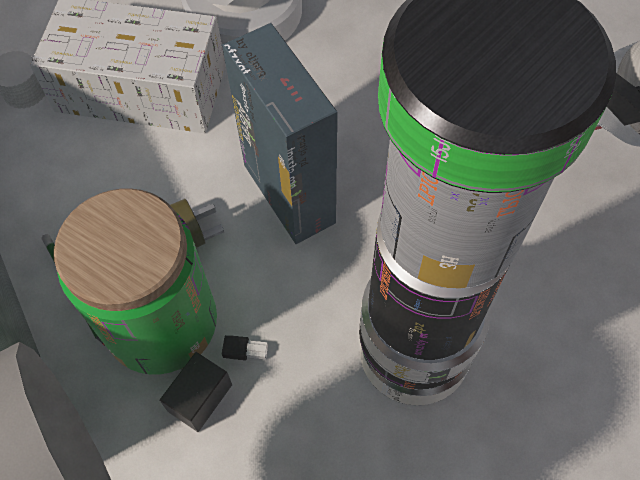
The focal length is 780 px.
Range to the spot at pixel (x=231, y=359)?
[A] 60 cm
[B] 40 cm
[A] 60 cm
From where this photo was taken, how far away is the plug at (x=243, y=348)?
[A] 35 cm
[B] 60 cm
[B] 60 cm
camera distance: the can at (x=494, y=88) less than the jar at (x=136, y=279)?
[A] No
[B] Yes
[B] Yes
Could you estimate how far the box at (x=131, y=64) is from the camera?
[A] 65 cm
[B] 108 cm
[A] 65 cm
